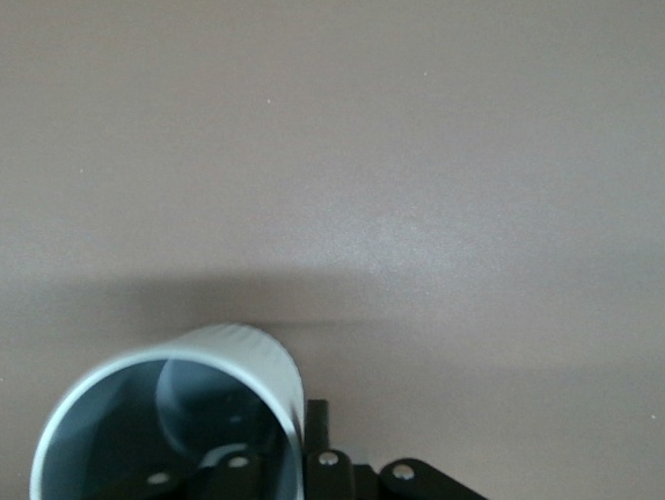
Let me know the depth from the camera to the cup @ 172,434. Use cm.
20.9 cm

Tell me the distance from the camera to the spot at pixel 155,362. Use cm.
20.6 cm

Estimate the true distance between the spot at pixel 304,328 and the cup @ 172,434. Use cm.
8.1 cm

